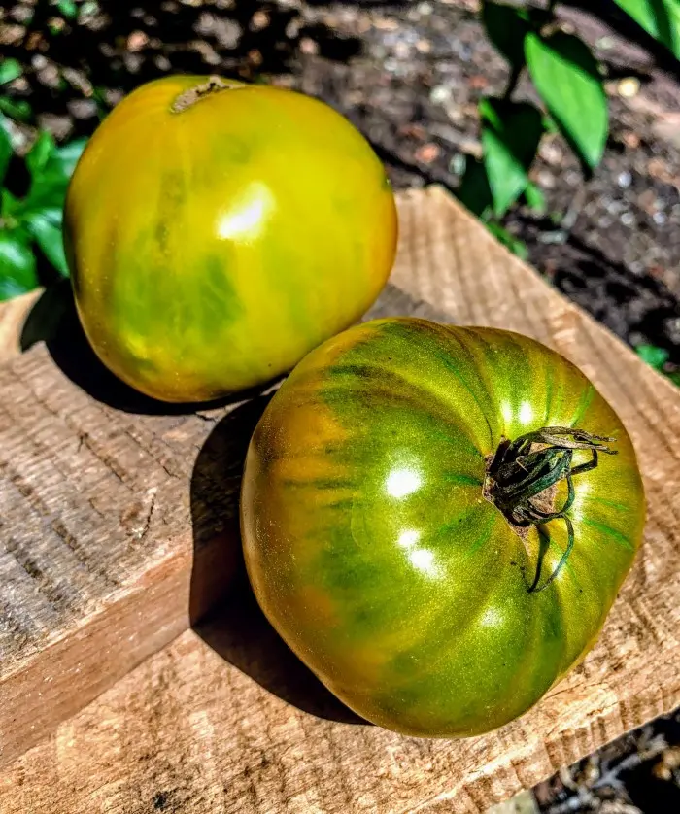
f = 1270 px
In three-dimensional space, how far apart are the ribbed green tomato at <436, 525> and the green leaf at <571, 91>?

7.4 in

What's the distance to the ribbed green tomato at <436, 525> from the camera position?

11.2 in

Estimate the real-world distance between the spot at <421, 378> and the spot at <432, 664>.

2.6 in

Estimate the true distance between the spot at <446, 223> and the spot at <666, 501>.

5.4 in

Looking at this photo, what's the depth of the green leaf at <571, 91>?

16.2 in

How far off is the spot at <446, 223> from whoever took this picture?

17.9 in

Give the depth of the spot at <432, 664> relative to the camera.

11.2 in

